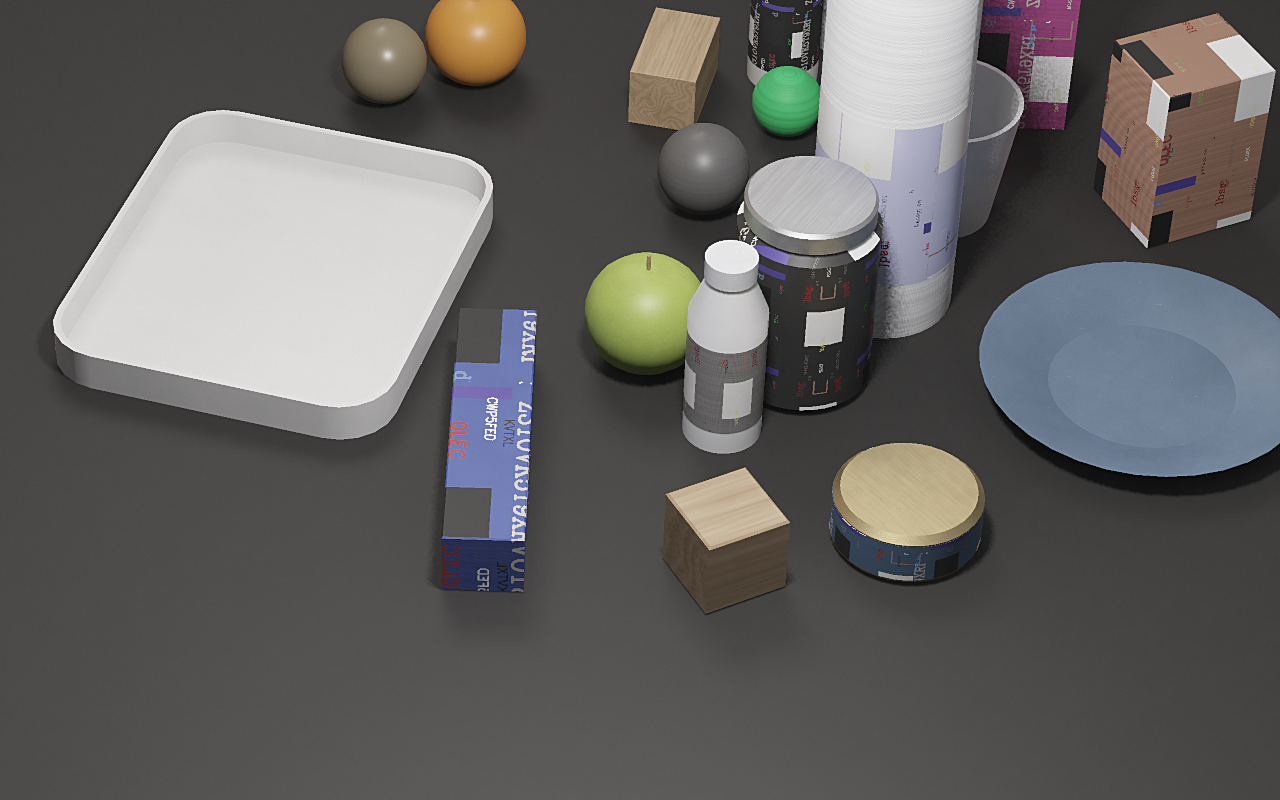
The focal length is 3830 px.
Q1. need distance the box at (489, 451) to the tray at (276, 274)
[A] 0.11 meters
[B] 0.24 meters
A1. [B] 0.24 meters

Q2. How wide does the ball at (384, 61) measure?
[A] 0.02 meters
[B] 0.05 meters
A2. [B] 0.05 meters

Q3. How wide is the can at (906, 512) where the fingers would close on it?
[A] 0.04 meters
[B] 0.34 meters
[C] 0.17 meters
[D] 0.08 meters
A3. [D] 0.08 meters

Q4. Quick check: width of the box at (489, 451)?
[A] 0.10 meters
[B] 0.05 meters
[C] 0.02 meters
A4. [B] 0.05 meters

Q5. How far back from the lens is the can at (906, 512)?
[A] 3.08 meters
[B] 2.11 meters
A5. [B] 2.11 meters

